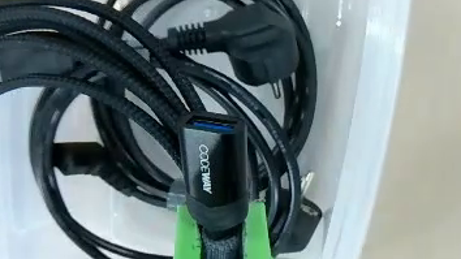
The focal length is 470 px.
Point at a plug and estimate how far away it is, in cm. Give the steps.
Location: (257, 35)
Opposite edges: (223, 16), (243, 82)
Apparent span = √((243 − 223)² + (82 − 16)²) = 69 px
Actual span ≈ 3.5 cm
Depth = focal length × actual span ÷ apparent span = 470 × 3.5 ÷ 69 = 23.8 cm
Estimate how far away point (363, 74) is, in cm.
17.5
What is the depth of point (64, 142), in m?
0.292
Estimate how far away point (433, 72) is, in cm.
26.8
